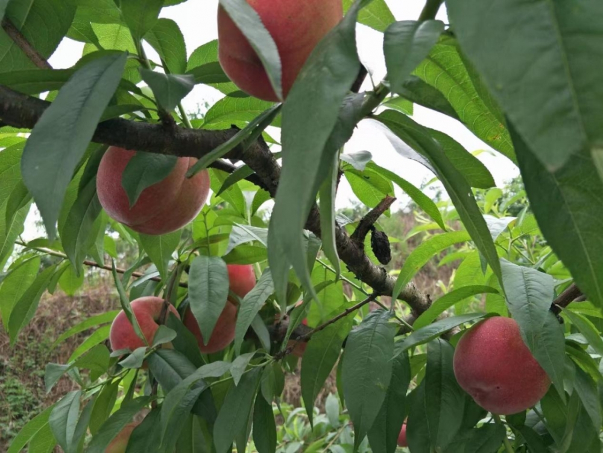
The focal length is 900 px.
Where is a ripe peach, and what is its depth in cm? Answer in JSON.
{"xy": [154, 198], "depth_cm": 61.5}
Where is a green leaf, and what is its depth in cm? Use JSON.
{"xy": [66, 133], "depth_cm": 44.5}
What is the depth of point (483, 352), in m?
0.66
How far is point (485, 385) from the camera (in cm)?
66.0
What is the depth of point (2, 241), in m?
0.72
